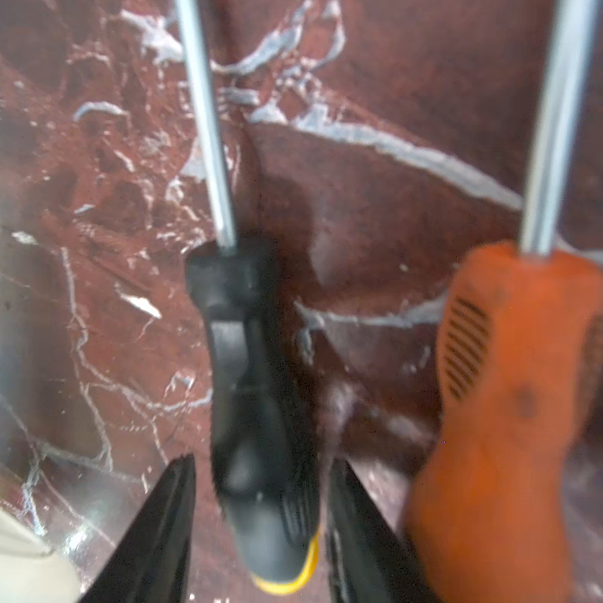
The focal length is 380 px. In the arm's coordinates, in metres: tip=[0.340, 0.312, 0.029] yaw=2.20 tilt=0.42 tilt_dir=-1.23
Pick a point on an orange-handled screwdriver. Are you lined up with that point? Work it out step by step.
Orange-handled screwdriver: pixel (515, 374)
Where the gripper would land: (258, 478)
Gap right in the image ≈ 0.045 m
Gap up in the image ≈ 0.045 m
Image right, in the arm's axes = (cos(yaw), sin(yaw)) = (cos(2.20), sin(2.20)) = (-0.589, 0.808)
Image up, in the arm's axes = (-sin(yaw), cos(yaw)) = (-0.808, -0.589)
Move = gap right * image right + gap up * image up = 0.045 * (-0.589, 0.808) + 0.045 * (-0.808, -0.589) = (-0.063, 0.010) m
Goal = tip + move = (0.340, 0.312) + (-0.063, 0.010) = (0.277, 0.322) m
Distance to move = sqrt((-0.063)^2 + 0.010^2) = 0.064 m
Lined up (within 0.02 m)? 0.064 >= 0.02, so no
